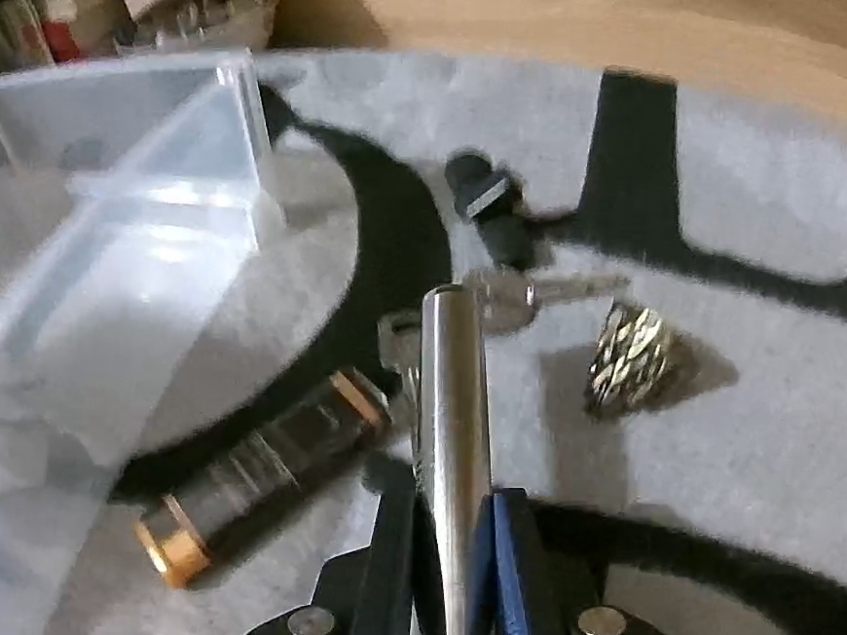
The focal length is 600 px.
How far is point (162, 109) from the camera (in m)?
0.194
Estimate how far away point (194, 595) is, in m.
0.144
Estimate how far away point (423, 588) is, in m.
0.104
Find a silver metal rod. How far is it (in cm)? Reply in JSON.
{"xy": [454, 395], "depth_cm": 12.7}
